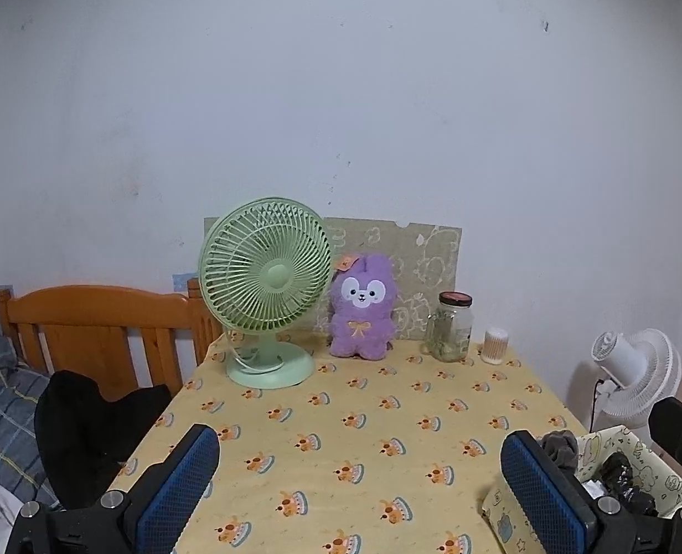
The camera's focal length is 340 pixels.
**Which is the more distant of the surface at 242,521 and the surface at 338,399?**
surface at 338,399

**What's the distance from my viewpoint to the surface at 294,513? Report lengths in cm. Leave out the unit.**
30.0

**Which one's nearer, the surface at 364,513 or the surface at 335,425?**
surface at 364,513

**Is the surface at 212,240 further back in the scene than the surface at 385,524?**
Yes

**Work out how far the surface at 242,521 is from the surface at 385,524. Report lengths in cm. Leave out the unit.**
15.6

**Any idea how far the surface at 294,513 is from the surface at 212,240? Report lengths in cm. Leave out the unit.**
36.1

